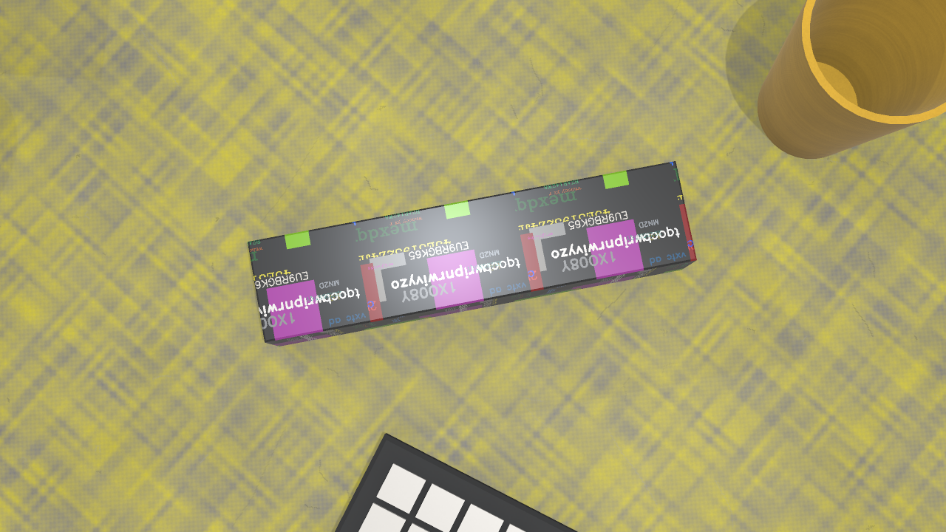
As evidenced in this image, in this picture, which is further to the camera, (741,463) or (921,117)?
(741,463)

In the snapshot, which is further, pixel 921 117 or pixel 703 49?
pixel 703 49

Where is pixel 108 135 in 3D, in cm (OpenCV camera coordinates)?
(-17.0, -6.1, 54.4)

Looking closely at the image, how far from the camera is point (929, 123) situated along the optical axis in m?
0.543

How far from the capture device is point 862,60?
0.522 metres

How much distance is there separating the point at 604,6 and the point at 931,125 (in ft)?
0.531

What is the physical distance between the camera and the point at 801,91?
17.95 inches

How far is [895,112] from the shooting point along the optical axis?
19.32 inches

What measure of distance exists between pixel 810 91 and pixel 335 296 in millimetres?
209

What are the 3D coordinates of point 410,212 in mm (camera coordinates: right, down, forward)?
(-27, -23, 500)

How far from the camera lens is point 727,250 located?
0.537 metres

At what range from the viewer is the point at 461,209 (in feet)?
1.640

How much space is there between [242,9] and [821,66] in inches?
10.71

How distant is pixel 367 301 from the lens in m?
0.495

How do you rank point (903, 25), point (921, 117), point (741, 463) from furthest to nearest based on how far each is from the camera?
point (741, 463), point (903, 25), point (921, 117)

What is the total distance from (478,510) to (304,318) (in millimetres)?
112

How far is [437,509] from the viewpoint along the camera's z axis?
0.507m

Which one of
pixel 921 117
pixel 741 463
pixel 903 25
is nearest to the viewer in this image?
pixel 921 117

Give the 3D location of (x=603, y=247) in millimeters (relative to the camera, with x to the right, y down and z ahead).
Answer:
(56, -8, 498)

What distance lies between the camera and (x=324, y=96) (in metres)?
0.546

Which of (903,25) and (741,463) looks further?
(741,463)

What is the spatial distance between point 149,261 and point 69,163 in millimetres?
60

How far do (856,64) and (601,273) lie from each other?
0.154 m
